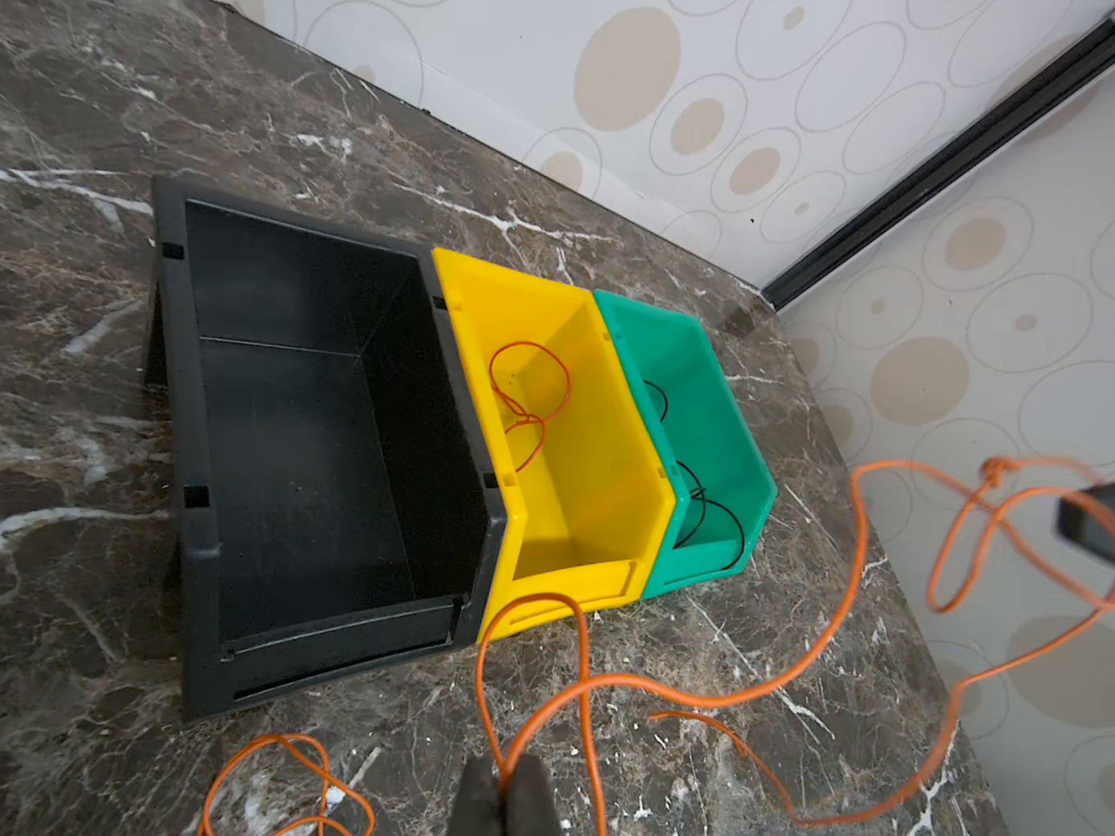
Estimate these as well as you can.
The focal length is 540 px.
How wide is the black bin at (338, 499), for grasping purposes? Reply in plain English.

In reality, the black bin at (338, 499) is 11.7 cm wide.

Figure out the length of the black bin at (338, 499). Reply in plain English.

End to end, the black bin at (338, 499) spans about 18.1 cm.

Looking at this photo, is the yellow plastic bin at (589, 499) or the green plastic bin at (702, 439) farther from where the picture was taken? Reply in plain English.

In terms of distance to the camera, between the yellow plastic bin at (589, 499) and the green plastic bin at (702, 439) the larger belongs to the green plastic bin.

